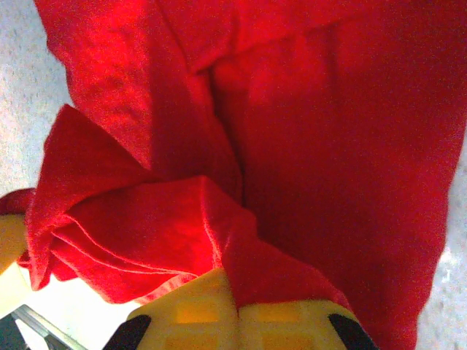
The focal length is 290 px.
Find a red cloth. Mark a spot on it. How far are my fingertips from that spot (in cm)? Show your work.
Where the fingertips would meet: pixel (238, 283), depth ~ 9.3 cm
Red cloth: pixel (305, 119), depth ~ 13.0 cm
Forward = object depth - fingertip depth = 13.0 - 9.3 = 3.7 cm
Right of the fingertips ~ 3.1 cm
Down from the fingertips ~ -6.1 cm
Total distance = sqrt(forward**2 + right**2 + down**2) = sqrt(3.7**2 + 3.1**2 + (-6.1)**2) = 7.8 cm
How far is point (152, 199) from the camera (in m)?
0.131
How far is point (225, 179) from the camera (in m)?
0.155
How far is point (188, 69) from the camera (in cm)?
14.8
